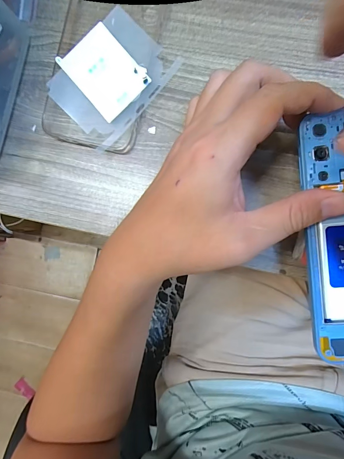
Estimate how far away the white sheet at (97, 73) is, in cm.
23.9
